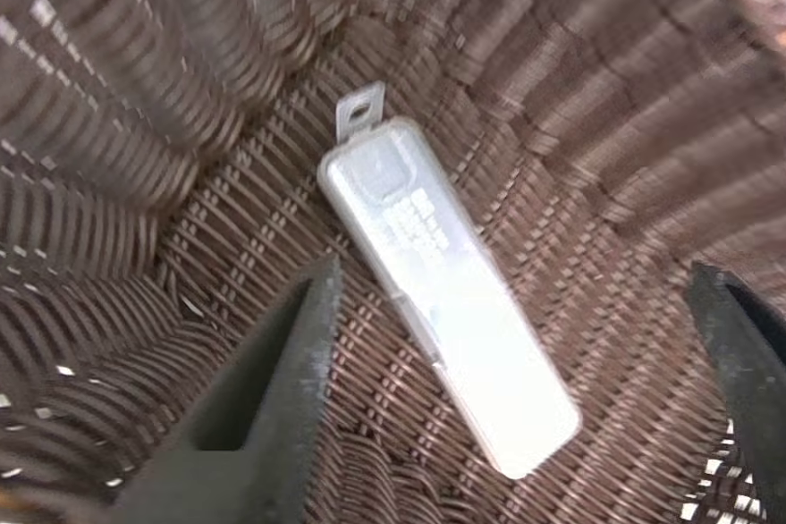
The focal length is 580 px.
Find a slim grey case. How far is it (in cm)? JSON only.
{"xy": [446, 295], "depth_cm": 18.8}
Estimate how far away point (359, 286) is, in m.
0.203
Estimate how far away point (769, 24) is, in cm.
15.3
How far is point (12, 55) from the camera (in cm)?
10.4
